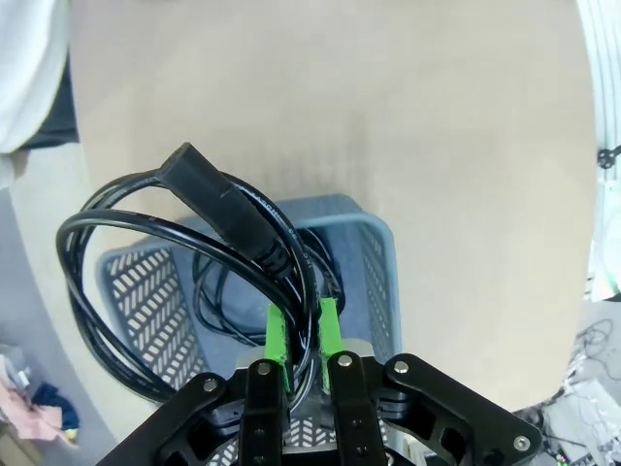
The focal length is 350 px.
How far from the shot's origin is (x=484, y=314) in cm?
38.3

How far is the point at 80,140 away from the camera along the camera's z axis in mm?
326

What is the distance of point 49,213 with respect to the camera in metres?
1.290

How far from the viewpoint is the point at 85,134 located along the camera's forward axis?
0.323 metres

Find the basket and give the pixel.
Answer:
(374, 263)

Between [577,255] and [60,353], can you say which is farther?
[60,353]

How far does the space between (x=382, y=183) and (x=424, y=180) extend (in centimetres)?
4.3

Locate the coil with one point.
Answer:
(81, 276)

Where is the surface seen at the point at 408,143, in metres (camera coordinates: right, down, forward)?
(0.094, -0.092, 0.327)

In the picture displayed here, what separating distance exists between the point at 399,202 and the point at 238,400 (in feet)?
0.936

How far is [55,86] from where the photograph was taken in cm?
30.8

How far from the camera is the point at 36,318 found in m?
1.486

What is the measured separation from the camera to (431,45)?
0.295 metres

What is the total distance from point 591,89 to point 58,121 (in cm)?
64.2

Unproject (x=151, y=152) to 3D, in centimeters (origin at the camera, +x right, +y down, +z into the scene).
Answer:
(-16.5, -8.8, 33.2)

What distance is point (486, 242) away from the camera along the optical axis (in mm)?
356

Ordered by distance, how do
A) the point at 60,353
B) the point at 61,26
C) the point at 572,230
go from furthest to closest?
1. the point at 60,353
2. the point at 572,230
3. the point at 61,26

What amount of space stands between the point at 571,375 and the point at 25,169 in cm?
298.6

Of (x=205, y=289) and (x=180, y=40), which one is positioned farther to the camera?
(x=205, y=289)
